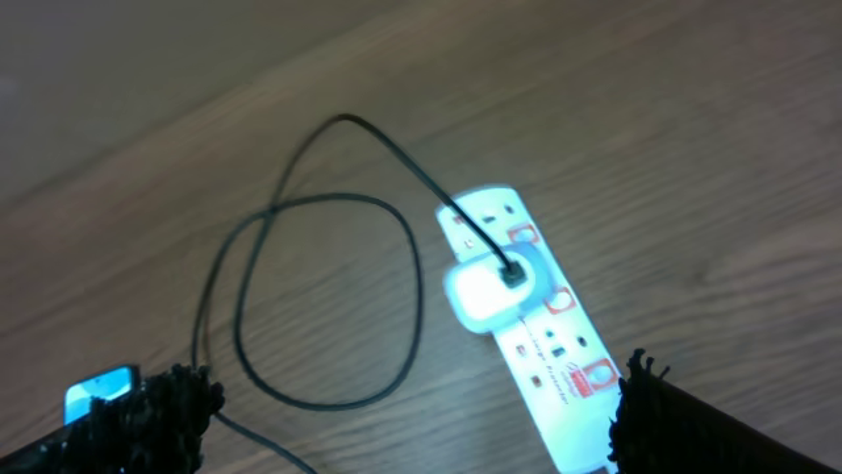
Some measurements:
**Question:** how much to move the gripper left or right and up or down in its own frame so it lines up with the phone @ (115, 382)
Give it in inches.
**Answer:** Left by 10.9in and down by 8.3in

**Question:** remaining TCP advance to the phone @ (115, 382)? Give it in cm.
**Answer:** About 22.2cm

